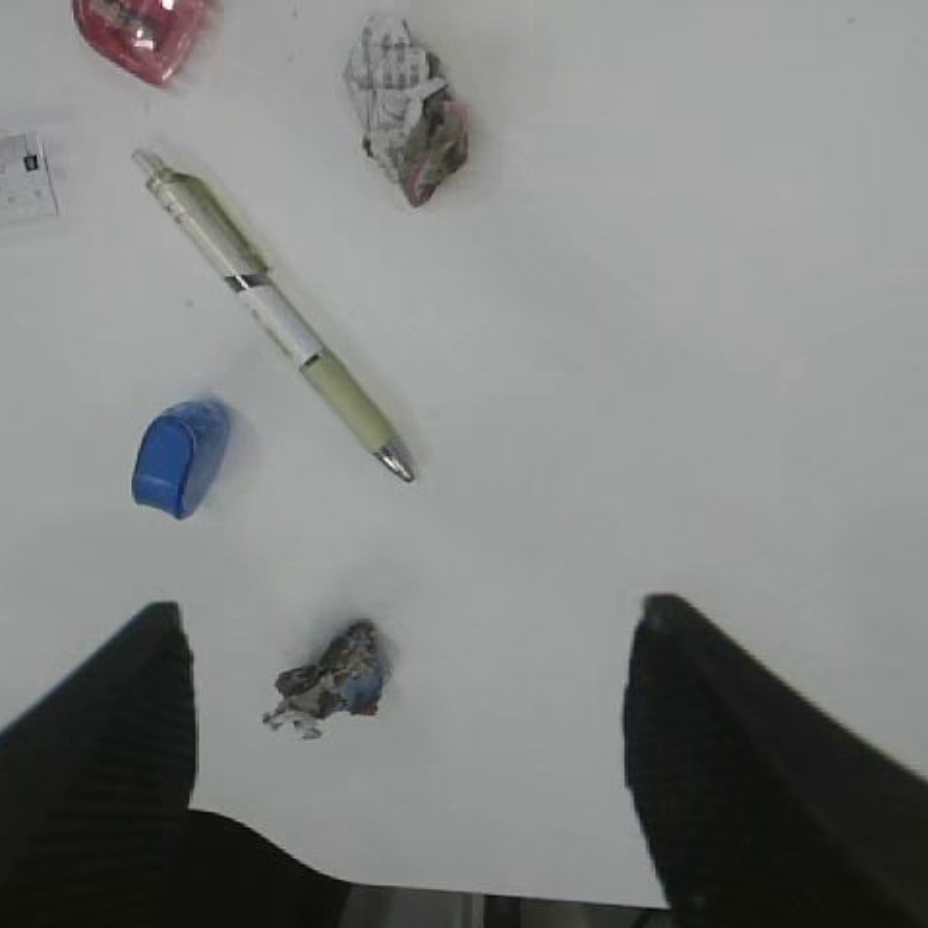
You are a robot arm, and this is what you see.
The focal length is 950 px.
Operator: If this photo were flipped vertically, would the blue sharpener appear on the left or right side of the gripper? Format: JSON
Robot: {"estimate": "left"}
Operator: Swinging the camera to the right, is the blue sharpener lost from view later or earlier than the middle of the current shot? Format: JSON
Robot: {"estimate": "earlier"}
